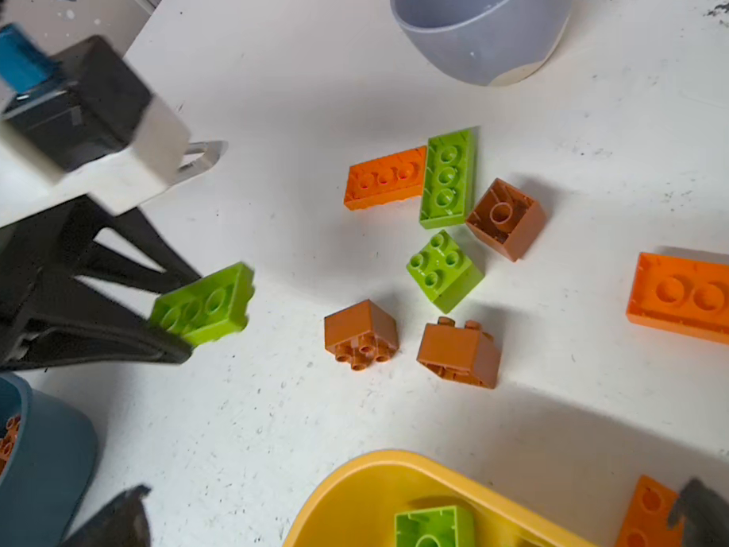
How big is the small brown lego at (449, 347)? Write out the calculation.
True span ~ 4.1 cm
Opposite edges: (421, 342), (499, 358)
Span in the image = sqrt((499 - 421)**2 + (358 - 342)**2) = 80 px
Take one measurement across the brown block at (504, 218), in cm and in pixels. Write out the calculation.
True span ~ 3.8 cm
Opposite edges: (479, 202), (535, 238)
Span in the image = sqrt((535 - 479)**2 + (238 - 202)**2) = 67 px
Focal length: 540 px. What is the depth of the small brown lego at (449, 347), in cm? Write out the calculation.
Depth = focal length * true span / span in the image = 540 * 4.1 / 80 = 27.7 cm
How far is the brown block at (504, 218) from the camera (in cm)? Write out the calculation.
Depth = focal length * true span / span in the image = 540 * 3.8 / 67 = 30.6 cm
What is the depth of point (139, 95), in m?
0.181
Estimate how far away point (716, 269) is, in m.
0.244
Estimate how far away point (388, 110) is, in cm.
42.9
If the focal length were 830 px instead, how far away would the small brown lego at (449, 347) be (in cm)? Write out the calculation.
Depth = focal length * true span / span in the image = 830 * 4.1 / 80 = 42.5 cm
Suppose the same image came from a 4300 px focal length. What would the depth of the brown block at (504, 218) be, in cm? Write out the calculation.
Depth = focal length * true span / span in the image = 4300 * 3.8 / 67 = 243.9 cm
